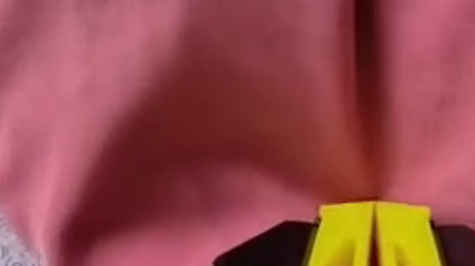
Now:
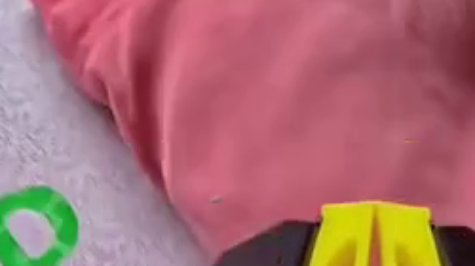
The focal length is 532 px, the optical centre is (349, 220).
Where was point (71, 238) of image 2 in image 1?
out of view
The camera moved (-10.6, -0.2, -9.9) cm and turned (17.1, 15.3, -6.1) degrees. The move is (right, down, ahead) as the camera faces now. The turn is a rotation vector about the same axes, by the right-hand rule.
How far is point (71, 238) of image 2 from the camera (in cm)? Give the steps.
Same point in image 1: out of view, so can't triangulate
Depth by eye ≈ 22.2 cm
